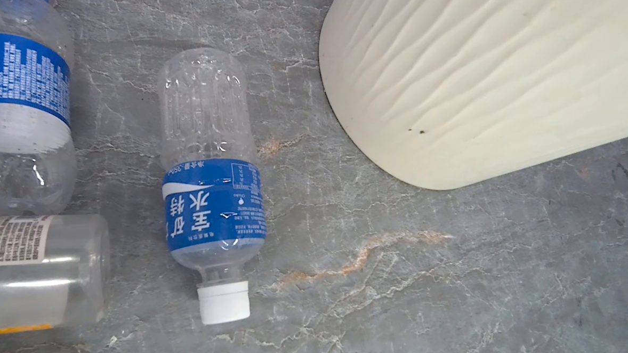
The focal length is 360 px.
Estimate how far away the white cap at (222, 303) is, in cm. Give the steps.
Physical size ≈ 2.9 cm
Edges: (200, 306), (248, 300)
Apparent size = √((248 - 200)² + (306 - 300)²) = 48 px
Distance = focal length × physical size / apparent size = 360 × 2.9 / 48 = 21.8 cm
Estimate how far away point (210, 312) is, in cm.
21.2
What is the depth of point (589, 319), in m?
0.359
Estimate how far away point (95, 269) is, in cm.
18.6
